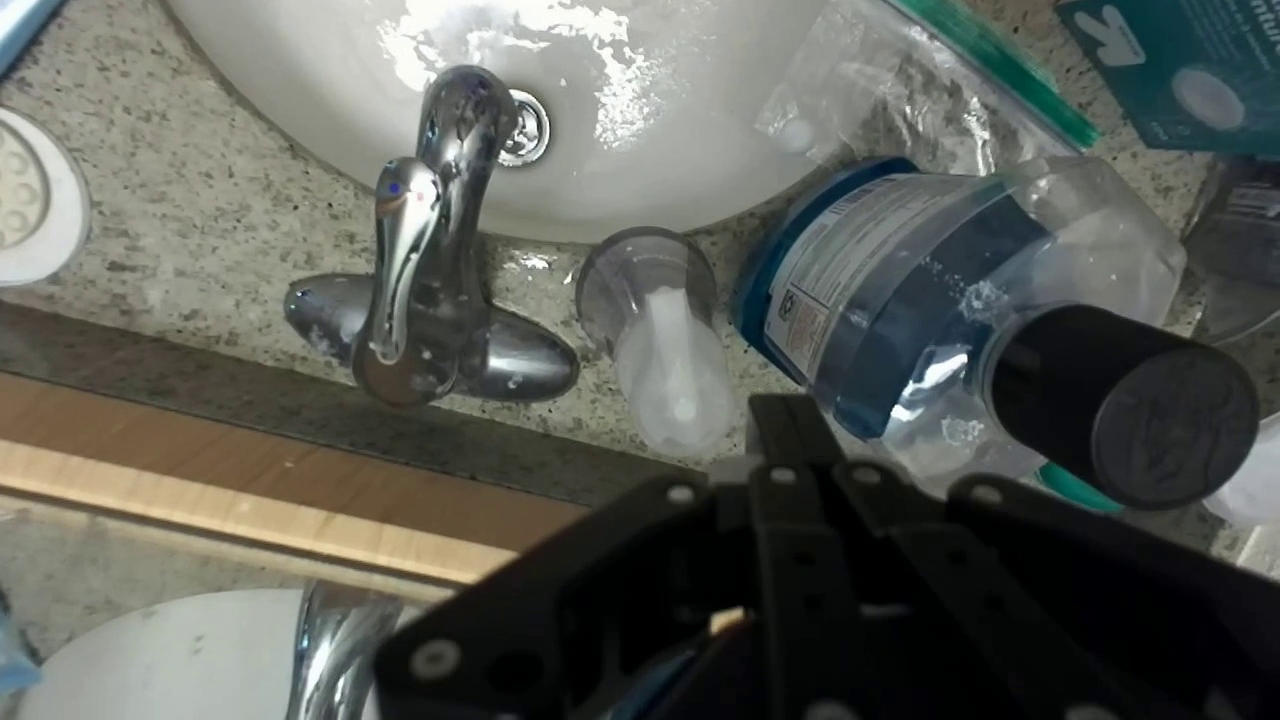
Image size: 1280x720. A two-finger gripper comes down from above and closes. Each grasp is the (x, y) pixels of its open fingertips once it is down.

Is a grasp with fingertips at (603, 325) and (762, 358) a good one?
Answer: Yes

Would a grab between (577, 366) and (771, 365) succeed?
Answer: Yes

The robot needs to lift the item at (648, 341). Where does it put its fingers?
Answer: [[595, 359], [753, 355]]

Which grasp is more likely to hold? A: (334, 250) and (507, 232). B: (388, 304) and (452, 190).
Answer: A

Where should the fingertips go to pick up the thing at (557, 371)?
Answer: [[327, 271], [510, 241]]

